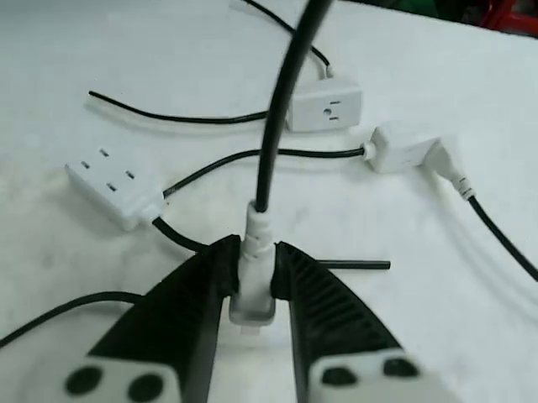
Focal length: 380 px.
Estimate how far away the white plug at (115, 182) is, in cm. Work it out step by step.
Real size ≈ 5.0 cm
Edge pixels: (87, 157), (154, 218)
Apparent size = √((154 − 87)² + (218 − 157)²) = 91 px
Distance from the camera = focal length × real size / apparent size = 380 × 5.0 / 91 = 20.9 cm
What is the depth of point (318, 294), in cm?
10.5
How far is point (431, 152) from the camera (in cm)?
23.5
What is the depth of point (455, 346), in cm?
18.4
